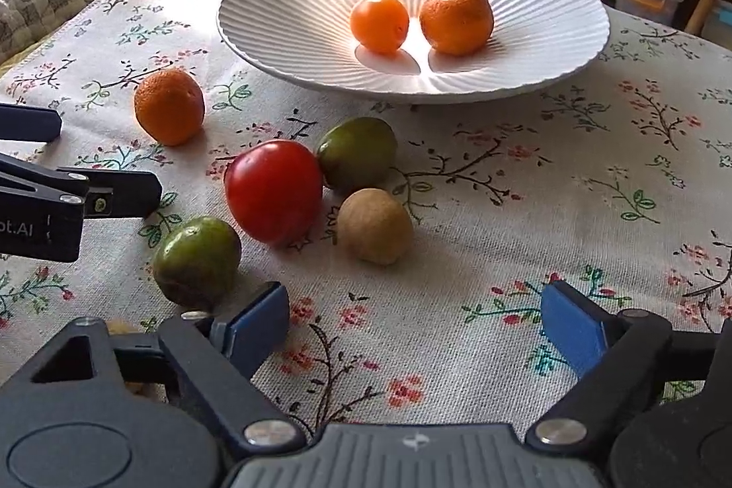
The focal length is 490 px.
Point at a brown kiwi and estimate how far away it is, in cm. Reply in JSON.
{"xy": [375, 225], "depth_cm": 15.8}
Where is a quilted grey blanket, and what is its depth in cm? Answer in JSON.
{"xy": [8, 2], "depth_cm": 29.4}
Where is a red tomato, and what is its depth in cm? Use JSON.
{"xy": [273, 191], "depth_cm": 16.4}
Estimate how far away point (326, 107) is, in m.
0.232
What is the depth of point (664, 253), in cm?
17.5
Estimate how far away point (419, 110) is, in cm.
24.1
